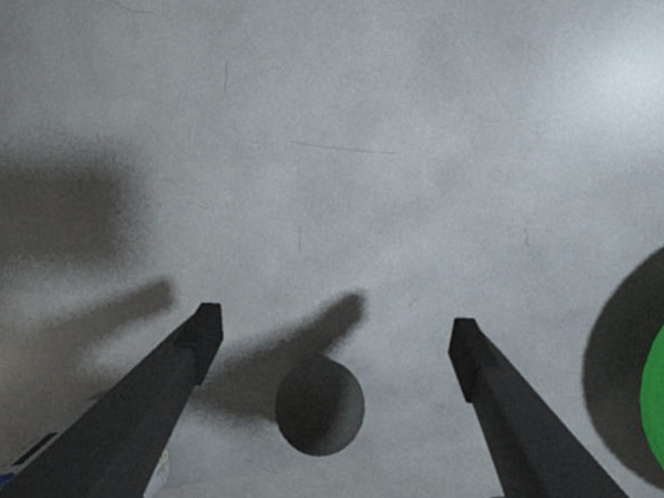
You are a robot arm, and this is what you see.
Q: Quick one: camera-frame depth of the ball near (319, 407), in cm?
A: The camera is 16.8 centimeters from the ball near (319, 407).
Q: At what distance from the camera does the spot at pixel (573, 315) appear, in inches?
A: 7.0 inches.
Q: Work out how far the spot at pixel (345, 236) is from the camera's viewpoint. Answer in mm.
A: Its depth is about 185 millimeters.
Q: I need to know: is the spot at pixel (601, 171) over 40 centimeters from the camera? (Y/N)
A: N
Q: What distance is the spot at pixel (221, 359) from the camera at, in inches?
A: The spot at pixel (221, 359) sits about 8.5 inches away.
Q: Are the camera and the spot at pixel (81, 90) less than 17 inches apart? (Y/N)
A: Y
